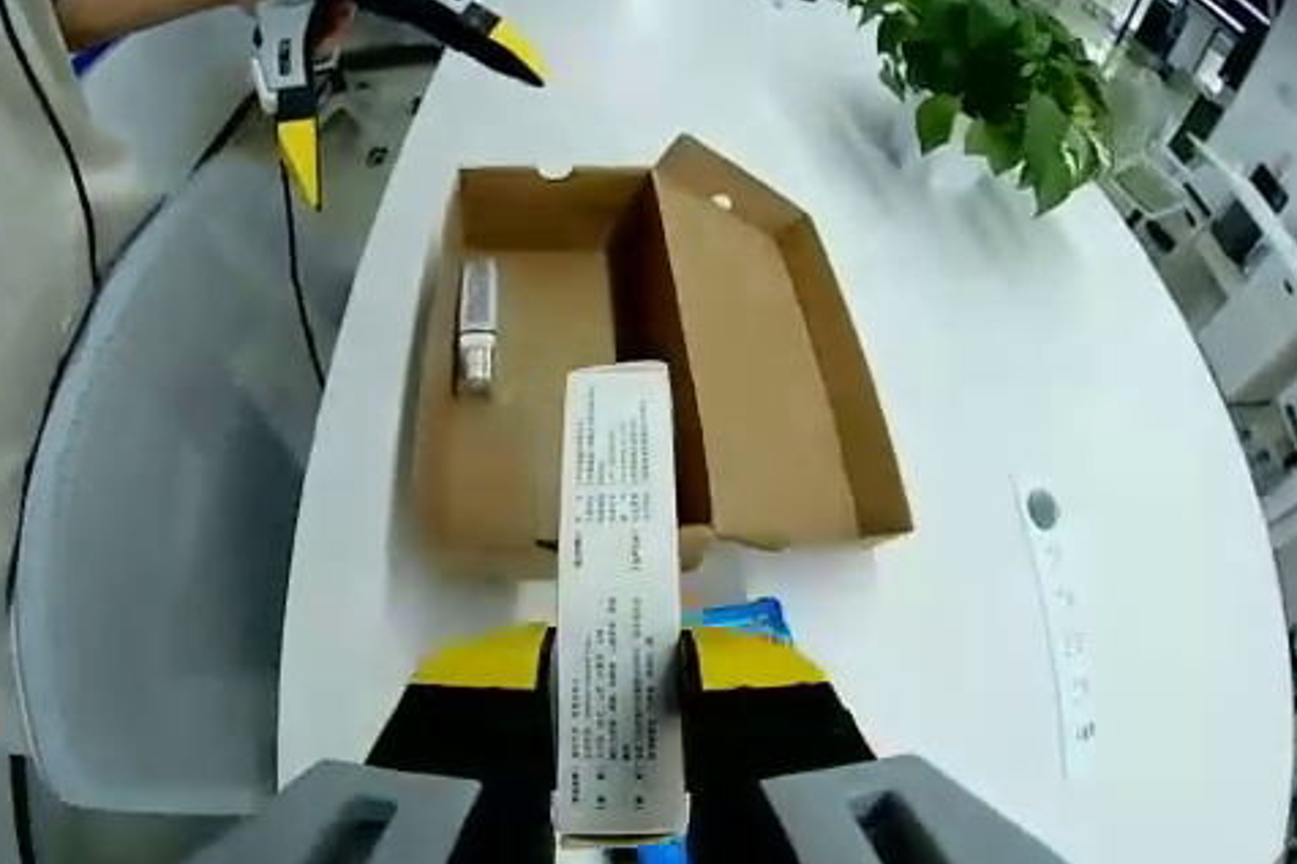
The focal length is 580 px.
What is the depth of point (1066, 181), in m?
0.472
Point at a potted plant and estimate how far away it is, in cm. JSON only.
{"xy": [985, 61], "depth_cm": 44.2}
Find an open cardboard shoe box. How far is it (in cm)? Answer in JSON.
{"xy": [767, 361], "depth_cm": 39.2}
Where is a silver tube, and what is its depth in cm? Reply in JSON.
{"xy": [478, 320], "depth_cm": 40.8}
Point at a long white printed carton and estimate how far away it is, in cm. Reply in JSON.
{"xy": [617, 549], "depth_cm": 12.5}
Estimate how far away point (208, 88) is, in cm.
162.3
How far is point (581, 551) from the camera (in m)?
0.125
